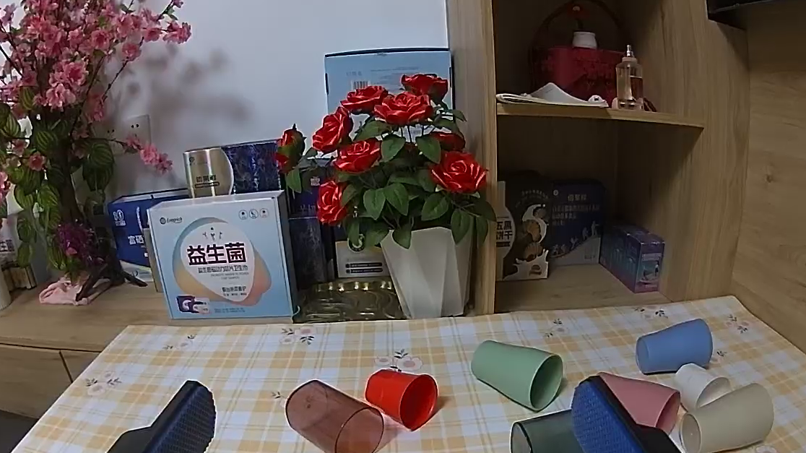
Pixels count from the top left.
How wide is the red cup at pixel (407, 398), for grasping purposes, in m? It's about 0.055m across.
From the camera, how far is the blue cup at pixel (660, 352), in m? About 0.520m.
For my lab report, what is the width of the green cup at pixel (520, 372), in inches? roughly 2.6in
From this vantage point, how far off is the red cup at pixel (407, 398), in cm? I'd say 49.6cm.
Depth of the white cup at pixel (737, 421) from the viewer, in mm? Close to 350mm.
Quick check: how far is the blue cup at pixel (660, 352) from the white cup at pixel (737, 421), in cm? About 17.6cm, straight-line.
